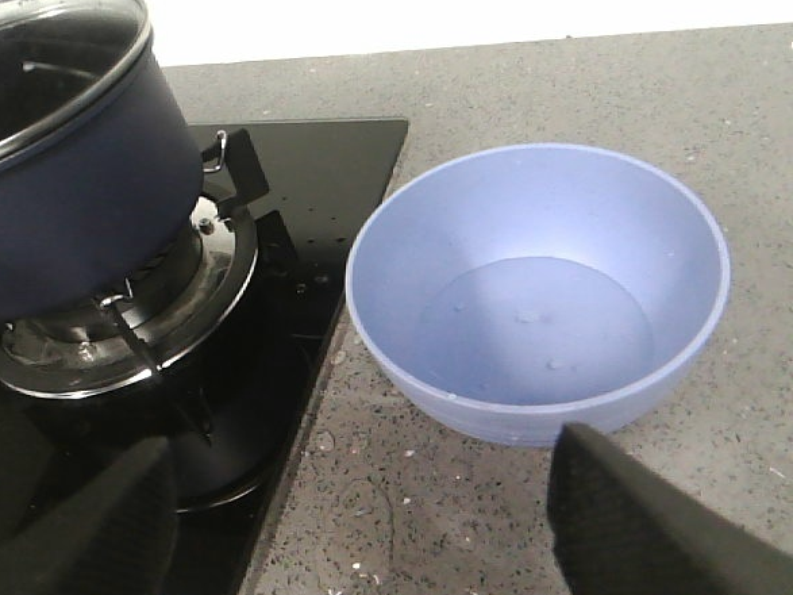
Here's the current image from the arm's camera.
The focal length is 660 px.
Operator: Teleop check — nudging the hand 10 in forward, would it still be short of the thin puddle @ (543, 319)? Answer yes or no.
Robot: No.
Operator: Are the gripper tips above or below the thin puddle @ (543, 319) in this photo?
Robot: Below.
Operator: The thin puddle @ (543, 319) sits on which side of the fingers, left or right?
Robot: right
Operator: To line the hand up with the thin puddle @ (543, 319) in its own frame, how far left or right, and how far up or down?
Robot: Right 3.5 in, down 2.0 in.
